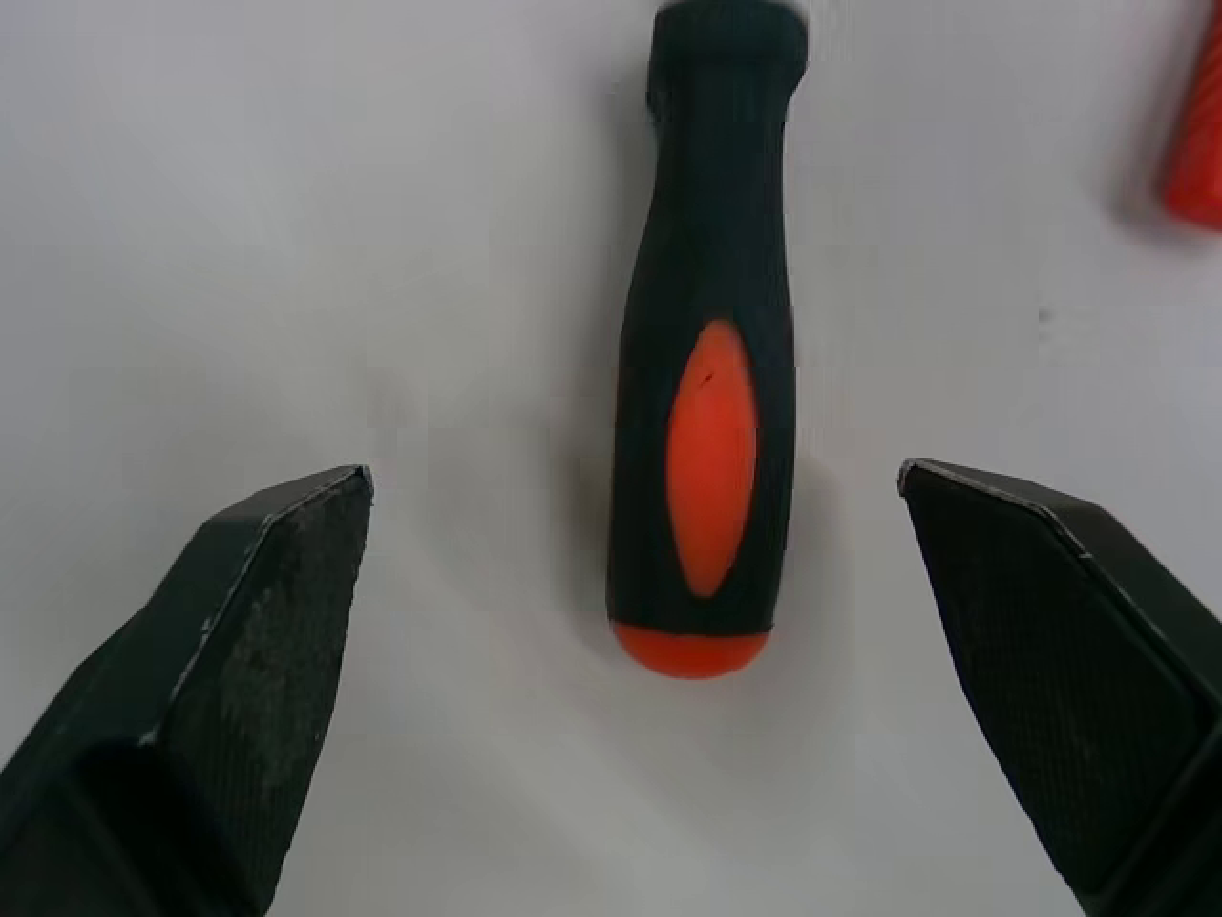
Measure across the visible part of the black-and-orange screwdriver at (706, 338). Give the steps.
True size ≈ 2.4 cm
Edge pixels: (620, 334), (790, 342)
Apparent size = sqrt((790 - 620)^2 + (342 - 334)^2) = 170 px
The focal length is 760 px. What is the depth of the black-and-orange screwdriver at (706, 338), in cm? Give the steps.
Distance = focal length * true size / apparent size = 760 * 2.4 / 170 = 10.7 cm
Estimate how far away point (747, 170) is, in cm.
10.4
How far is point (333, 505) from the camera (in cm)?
8.6
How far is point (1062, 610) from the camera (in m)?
0.07
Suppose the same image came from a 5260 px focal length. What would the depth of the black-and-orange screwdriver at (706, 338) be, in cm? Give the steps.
Distance = focal length * true size / apparent size = 5260 * 2.4 / 170 = 74.3 cm
